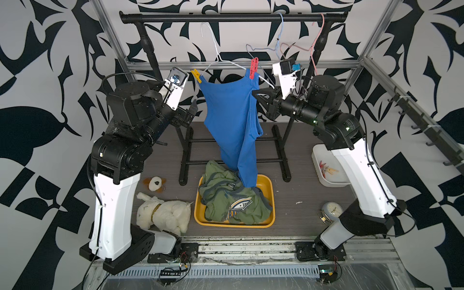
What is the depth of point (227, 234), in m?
0.80
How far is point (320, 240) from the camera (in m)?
0.66
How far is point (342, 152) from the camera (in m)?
0.41
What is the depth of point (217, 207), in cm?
79.5
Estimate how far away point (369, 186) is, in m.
0.40
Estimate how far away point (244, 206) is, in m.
0.79
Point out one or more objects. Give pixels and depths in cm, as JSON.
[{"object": "white plush dog toy", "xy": [173, 216], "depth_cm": 74.1}]
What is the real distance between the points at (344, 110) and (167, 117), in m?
1.08
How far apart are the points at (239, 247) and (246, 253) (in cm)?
3.6
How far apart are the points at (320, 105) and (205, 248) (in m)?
0.71
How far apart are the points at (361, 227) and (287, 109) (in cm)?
34.1
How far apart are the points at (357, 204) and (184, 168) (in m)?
0.77
